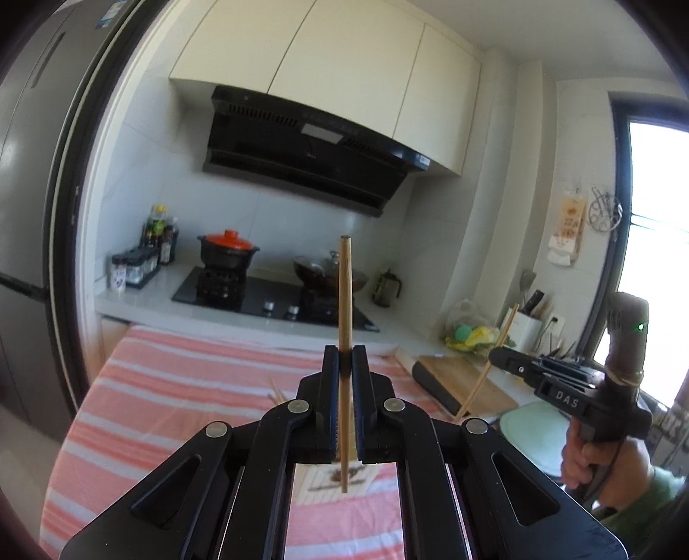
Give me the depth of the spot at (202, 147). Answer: 39.0 inches
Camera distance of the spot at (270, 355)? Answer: 28.3 inches
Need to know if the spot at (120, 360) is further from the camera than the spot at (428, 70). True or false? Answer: false
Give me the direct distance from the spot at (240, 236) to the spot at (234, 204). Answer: 6.1 inches
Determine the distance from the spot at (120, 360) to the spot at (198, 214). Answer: 32.7 inches
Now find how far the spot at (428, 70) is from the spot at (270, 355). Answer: 50.9 inches
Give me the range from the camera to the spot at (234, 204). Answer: 44.5 inches
